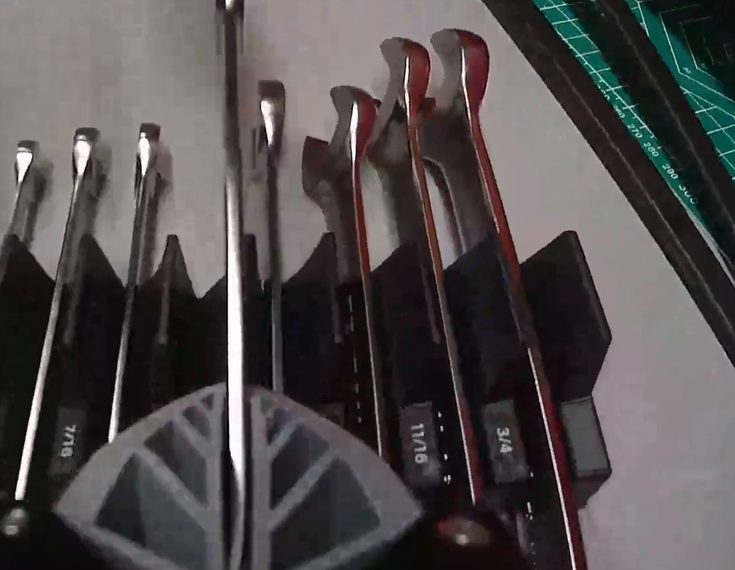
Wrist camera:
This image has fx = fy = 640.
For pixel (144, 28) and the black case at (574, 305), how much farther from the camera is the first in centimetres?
8.2 cm
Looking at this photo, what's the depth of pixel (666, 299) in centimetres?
19.4 cm
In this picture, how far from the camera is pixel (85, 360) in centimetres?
13.3 cm
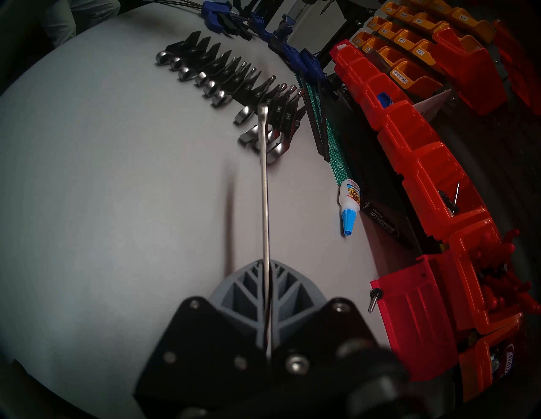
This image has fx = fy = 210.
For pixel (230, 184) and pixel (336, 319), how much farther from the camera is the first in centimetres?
13.6 cm
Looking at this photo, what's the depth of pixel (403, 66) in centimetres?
42.2 cm
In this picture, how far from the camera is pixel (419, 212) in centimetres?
23.5 cm
